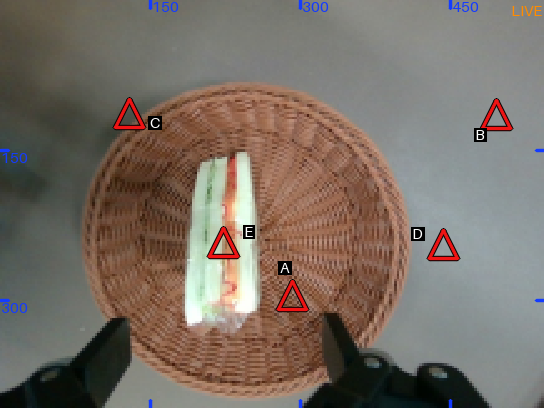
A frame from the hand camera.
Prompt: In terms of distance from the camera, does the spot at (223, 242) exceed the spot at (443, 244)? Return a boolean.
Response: false

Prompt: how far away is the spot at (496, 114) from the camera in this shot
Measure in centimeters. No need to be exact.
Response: 32cm

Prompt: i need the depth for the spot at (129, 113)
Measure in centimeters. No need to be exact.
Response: 33cm

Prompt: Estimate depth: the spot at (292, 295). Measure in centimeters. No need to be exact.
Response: 34cm

